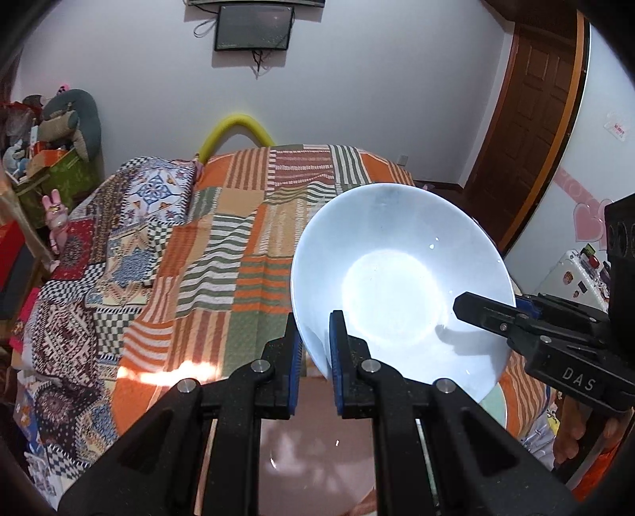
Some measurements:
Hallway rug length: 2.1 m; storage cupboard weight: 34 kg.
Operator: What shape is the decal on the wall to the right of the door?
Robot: Heart-shaped
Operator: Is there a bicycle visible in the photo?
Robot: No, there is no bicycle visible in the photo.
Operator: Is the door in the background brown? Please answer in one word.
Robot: Yes
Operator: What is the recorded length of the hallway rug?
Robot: 2.1 m
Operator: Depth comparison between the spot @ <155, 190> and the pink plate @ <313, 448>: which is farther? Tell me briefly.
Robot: The spot @ <155, 190> is farther.
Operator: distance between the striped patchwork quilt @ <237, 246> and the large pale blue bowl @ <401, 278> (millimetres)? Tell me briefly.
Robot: Just about 348 millimeters.
